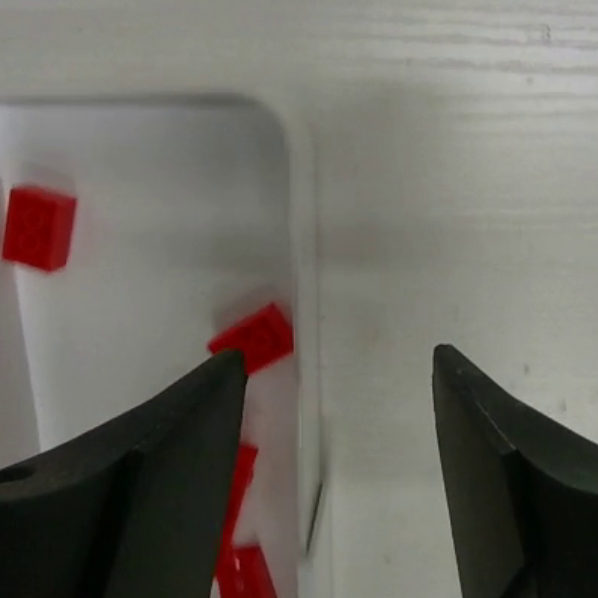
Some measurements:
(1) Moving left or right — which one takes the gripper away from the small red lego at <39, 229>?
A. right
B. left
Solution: A
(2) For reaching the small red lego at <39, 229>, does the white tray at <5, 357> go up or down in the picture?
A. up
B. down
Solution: A
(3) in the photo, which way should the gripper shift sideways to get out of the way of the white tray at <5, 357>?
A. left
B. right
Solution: B
